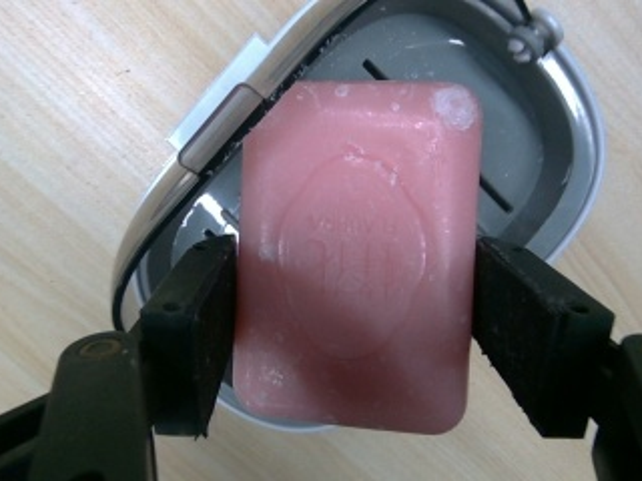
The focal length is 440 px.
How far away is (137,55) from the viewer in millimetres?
143

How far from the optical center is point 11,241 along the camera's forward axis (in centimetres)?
16.1

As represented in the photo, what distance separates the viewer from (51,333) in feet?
0.56

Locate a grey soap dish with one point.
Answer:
[552,161]

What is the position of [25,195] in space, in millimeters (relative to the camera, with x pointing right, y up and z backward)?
(-108, 16, -156)

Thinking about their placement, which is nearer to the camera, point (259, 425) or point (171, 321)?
point (171, 321)

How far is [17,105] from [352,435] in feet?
0.60

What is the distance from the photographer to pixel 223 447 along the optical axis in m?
0.19

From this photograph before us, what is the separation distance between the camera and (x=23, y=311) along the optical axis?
0.17 m

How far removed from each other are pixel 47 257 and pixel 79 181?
0.110ft

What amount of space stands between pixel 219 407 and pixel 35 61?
0.15 m

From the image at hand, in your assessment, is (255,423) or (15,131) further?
(255,423)

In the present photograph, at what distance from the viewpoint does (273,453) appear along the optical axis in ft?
0.63

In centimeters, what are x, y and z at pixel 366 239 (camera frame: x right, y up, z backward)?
(0.8, 0.0, -7.7)

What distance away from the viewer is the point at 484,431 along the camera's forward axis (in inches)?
7.46

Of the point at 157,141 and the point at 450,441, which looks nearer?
the point at 157,141

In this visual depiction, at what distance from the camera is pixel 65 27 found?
0.459 ft

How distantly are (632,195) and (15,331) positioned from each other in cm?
24.1
